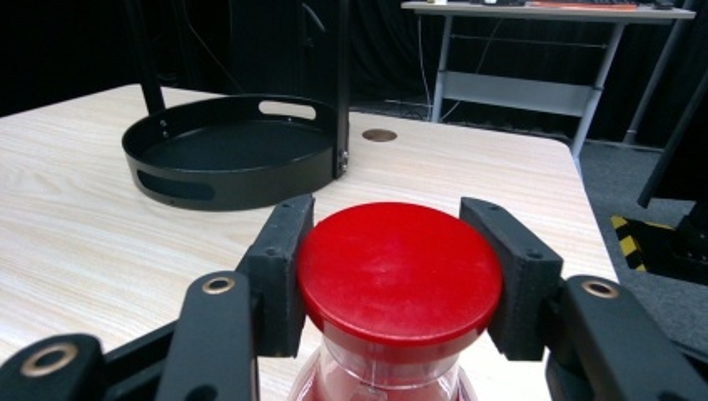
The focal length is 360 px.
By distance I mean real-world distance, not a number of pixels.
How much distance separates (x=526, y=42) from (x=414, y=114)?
721 mm

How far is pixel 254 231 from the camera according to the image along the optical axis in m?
0.314

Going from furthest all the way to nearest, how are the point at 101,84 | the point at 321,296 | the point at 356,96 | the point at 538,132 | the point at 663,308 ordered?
the point at 356,96 → the point at 538,132 → the point at 101,84 → the point at 663,308 → the point at 321,296

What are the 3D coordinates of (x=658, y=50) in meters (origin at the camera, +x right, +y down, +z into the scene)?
(1.553, -0.758, 1.834)

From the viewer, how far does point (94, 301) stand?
24.3 cm

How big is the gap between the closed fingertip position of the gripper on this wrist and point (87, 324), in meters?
0.221

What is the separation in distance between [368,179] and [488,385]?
24.5 cm

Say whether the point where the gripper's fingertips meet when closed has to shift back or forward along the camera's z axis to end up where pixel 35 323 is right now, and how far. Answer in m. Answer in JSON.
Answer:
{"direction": "forward", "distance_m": 0.114}

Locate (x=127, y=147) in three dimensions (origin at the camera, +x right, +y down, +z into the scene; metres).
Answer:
(-0.239, -0.055, 0.383)

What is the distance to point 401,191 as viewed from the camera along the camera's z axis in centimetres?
37.7

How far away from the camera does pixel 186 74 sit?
1669 mm

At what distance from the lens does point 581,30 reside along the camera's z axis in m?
1.761

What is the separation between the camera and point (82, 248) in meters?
0.290

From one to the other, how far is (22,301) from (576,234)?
0.426m

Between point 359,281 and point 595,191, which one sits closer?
point 359,281

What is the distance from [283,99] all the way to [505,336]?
0.503 m

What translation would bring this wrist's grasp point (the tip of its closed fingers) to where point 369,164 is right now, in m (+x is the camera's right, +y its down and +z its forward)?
(0.011, -0.048, 0.318)

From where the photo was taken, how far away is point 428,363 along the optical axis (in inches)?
2.58

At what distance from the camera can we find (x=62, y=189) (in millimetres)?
370

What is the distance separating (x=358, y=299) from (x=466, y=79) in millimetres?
2049

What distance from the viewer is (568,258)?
0.289m

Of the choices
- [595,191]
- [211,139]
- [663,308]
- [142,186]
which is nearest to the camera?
[142,186]

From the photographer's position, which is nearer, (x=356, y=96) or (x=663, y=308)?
(x=663, y=308)

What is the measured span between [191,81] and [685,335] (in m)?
2.026

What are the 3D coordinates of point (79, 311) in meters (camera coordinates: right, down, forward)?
(-0.179, 0.073, 0.235)

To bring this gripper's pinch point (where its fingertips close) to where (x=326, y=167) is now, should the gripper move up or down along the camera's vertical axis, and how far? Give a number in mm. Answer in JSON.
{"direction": "up", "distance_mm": 40}

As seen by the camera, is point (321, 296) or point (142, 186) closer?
point (321, 296)
